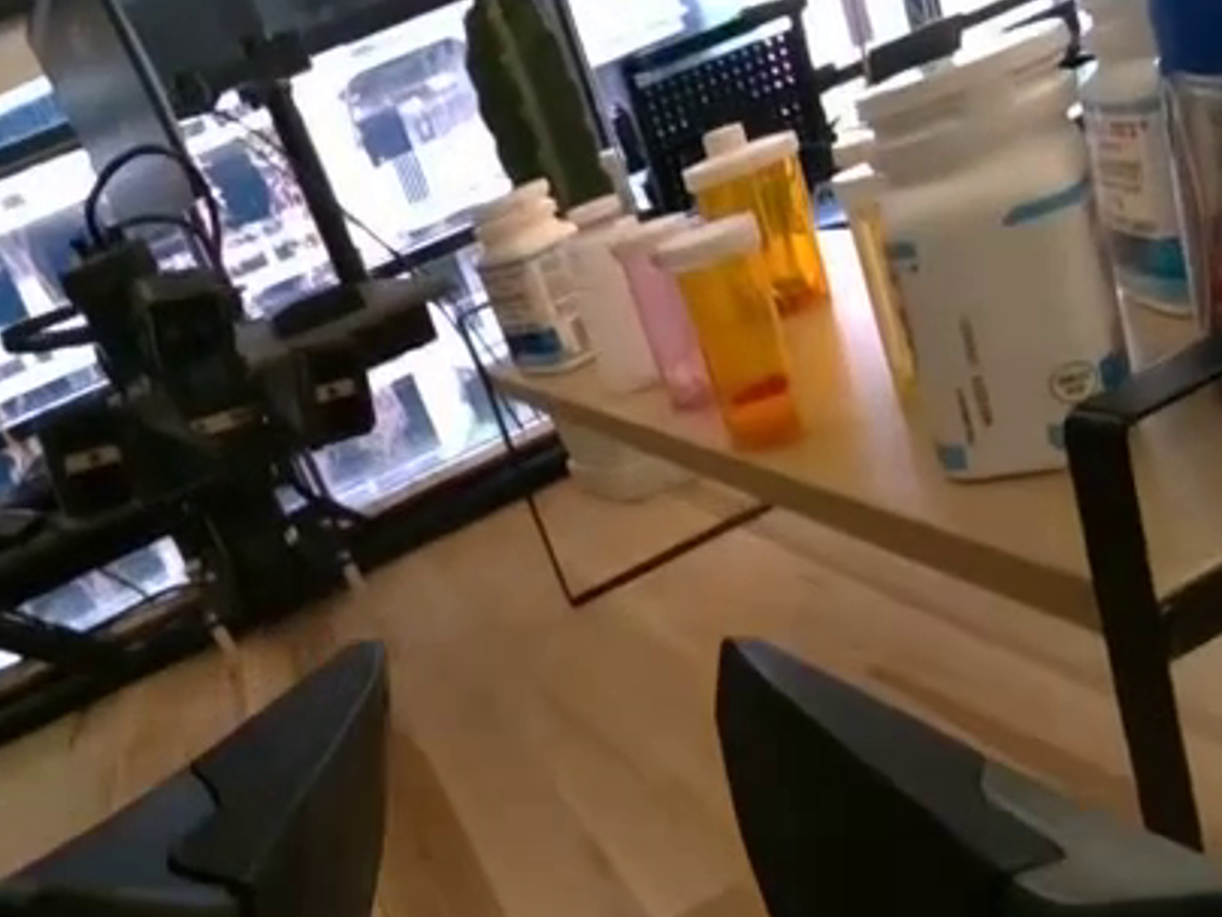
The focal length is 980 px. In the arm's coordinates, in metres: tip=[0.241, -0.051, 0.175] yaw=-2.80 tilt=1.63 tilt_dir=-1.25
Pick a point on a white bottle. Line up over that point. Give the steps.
White bottle: pixel (1005, 285)
Where the gripper would land: below the image
Gap right in the image ≈ 0.097 m
Gap up in the image ≈ 0.092 m
Image right, in the arm's axes = (cos(yaw), sin(yaw)) = (cos(-2.80), sin(-2.80)) = (-0.942, -0.335)
Image up, in the arm's axes = (-sin(yaw), cos(yaw)) = (0.335, -0.942)
Move = gap right · image right + gap up · image up = 0.097 · (-0.942, -0.335) + 0.092 · (0.335, -0.942) = (-0.061, -0.119) m
New position = tip + move = (0.241, -0.051) + (-0.061, -0.119) = (0.180, -0.170) m
Length of the move = √((-0.061)² + (-0.119)²) = 0.134 m
Lined up already (within 0.02 m)? 0.134 ≥ 0.02, so no
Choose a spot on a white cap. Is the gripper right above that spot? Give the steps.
White cap: pixel (715, 240)
Where the gripper would land: below the image
Gap right in the image ≈ 0.063 m
Gap up in the image ≈ 0.166 m
Image right, in the arm's axes = (cos(yaw), sin(yaw)) = (cos(-2.80), sin(-2.80)) = (-0.942, -0.335)
Image up, in the arm's axes = (-sin(yaw), cos(yaw)) = (0.335, -0.942)
Move = gap right · image right + gap up · image up = 0.063 · (-0.942, -0.335) + 0.166 · (0.335, -0.942) = (-0.004, -0.177) m
New position = tip + move = (0.241, -0.051) + (-0.004, -0.177) = (0.237, -0.228) m
Length of the move = √((-0.004)² + (-0.177)²) = 0.177 m
Lined up (within 0.02 m)? 0.177 ≥ 0.02, so no
